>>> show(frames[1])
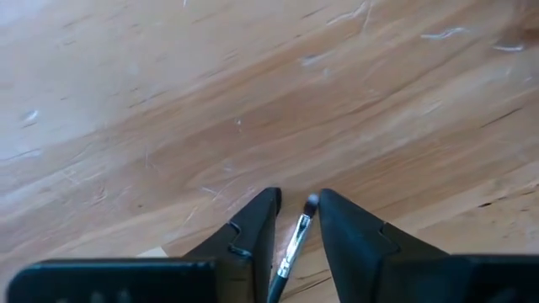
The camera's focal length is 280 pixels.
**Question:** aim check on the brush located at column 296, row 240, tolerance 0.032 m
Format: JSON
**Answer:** {"value": true}

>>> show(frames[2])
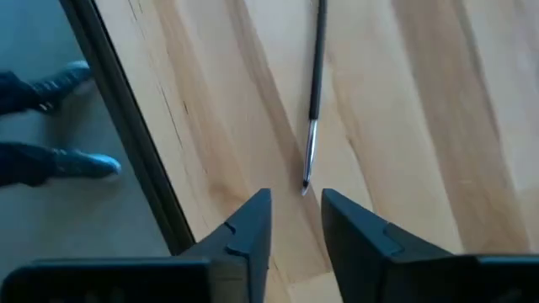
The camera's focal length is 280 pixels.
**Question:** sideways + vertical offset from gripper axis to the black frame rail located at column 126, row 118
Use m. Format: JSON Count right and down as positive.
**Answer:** {"right_m": -0.117, "down_m": -0.009}

